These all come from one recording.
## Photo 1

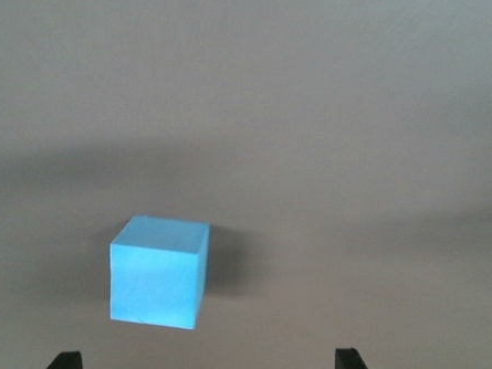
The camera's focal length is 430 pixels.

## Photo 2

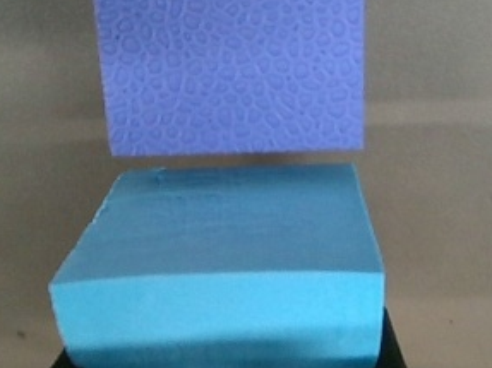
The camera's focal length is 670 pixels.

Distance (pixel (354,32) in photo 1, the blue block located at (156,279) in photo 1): 21.0 cm
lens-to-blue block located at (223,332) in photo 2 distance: 12.9 cm
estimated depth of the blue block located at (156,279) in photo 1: 27.1 cm
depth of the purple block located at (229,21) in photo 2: 14.4 cm
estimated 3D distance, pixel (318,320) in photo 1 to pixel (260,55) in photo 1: 21.6 cm
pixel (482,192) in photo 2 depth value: 22.4 cm
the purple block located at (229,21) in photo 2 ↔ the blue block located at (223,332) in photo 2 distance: 6.5 cm
